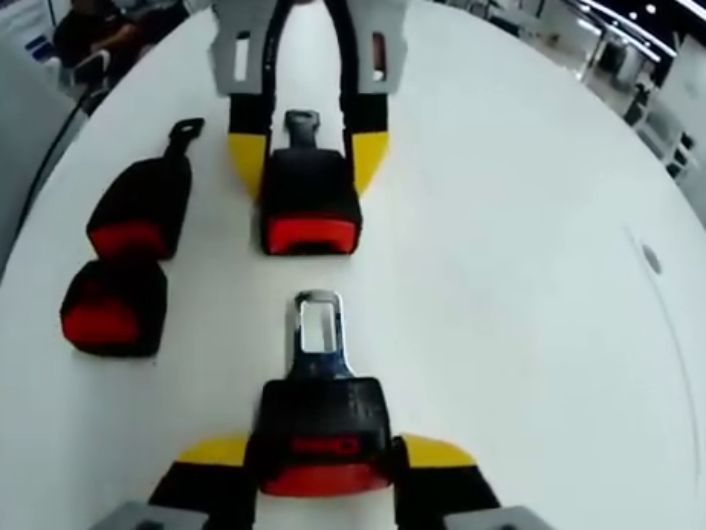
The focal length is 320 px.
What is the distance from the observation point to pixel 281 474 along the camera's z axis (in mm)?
93

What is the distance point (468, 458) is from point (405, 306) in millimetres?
96

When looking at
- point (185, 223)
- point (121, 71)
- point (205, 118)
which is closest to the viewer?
point (185, 223)

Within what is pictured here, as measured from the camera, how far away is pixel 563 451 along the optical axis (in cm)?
13.4

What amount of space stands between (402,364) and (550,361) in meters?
0.10

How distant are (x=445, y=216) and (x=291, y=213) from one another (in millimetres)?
114

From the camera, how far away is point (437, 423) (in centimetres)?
13.7

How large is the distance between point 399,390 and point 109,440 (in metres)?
0.14

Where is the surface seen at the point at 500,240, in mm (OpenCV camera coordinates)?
(105, -19, 213)

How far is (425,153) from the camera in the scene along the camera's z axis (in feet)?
0.84

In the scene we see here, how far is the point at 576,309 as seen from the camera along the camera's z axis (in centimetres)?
19.3

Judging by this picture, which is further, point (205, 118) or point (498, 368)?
point (205, 118)

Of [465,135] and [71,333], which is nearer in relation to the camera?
[71,333]

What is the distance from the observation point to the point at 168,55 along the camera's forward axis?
1.191 feet

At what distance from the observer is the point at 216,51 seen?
4.73 inches

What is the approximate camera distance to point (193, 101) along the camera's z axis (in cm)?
27.0

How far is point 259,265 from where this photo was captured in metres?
0.17

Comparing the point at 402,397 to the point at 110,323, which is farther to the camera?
the point at 402,397

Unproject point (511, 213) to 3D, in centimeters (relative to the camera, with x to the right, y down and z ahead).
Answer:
(12.6, -4.3, 23.4)

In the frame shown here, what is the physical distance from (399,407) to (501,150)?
271 millimetres

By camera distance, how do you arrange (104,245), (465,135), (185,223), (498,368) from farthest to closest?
(465,135) > (185,223) > (498,368) > (104,245)

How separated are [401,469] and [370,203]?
0.531ft

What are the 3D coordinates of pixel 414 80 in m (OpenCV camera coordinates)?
(0.085, -0.236, 0.361)
